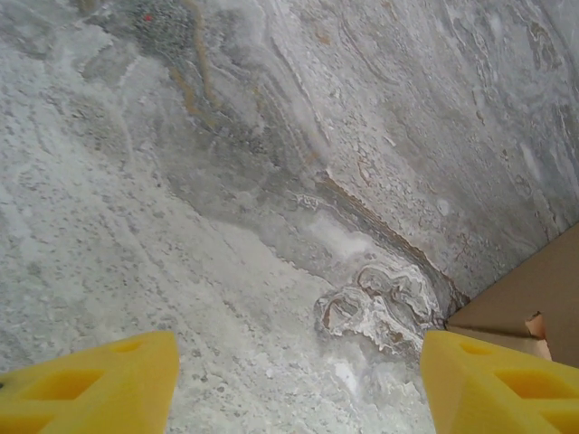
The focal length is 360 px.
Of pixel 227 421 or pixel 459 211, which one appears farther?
pixel 459 211

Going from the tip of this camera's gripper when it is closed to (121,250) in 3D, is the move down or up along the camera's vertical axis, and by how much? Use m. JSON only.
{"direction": "up", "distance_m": 0.023}

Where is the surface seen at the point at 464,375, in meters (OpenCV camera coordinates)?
(0.034, 0.032, 0.070)

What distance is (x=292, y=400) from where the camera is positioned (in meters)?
0.151

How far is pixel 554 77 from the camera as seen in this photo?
31.4 centimetres

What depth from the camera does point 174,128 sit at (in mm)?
144

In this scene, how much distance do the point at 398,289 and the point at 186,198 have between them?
11.9 centimetres

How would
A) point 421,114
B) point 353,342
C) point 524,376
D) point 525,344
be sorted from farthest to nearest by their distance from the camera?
point 421,114 > point 353,342 > point 525,344 > point 524,376

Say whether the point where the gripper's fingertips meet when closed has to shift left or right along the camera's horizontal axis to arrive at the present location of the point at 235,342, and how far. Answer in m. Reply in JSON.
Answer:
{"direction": "left", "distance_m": 0.025}

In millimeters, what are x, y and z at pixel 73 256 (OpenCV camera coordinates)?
(-76, 13, 121)

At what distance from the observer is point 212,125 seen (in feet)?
0.499

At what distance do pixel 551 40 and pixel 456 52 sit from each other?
0.150 m

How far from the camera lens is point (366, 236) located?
184 mm

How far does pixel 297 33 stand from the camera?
182mm

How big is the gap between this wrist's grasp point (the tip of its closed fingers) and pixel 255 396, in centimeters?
6.6

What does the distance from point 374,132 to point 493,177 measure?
108 millimetres

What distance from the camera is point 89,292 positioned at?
122mm

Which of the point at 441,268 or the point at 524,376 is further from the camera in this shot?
the point at 441,268

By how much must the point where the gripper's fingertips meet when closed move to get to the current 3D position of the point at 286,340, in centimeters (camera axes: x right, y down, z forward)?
(-0.5, 1.8, 6.1)

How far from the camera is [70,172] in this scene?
12.4 centimetres

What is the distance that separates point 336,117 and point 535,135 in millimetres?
198

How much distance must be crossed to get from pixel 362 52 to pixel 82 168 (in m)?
0.157

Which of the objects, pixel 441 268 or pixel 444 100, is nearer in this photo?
pixel 441 268

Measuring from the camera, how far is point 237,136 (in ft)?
0.515

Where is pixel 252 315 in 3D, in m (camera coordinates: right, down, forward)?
(-0.017, 0.041, 0.149)

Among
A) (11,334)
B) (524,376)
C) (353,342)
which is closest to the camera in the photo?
(524,376)

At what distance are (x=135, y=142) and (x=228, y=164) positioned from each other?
38mm
